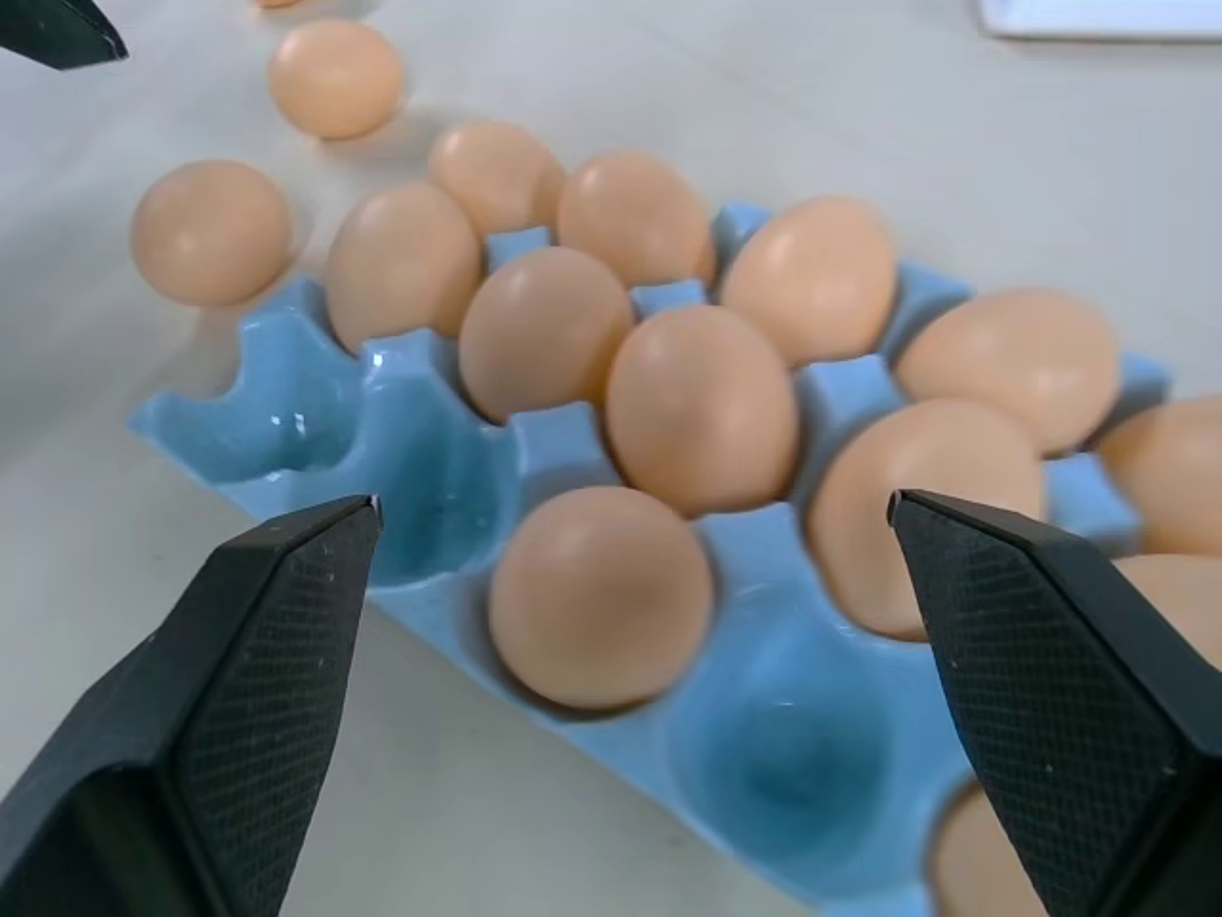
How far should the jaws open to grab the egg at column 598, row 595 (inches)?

1.5

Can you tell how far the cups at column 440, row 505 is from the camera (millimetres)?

173

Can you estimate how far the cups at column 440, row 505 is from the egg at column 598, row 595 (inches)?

2.5

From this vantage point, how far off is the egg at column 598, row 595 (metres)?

0.123

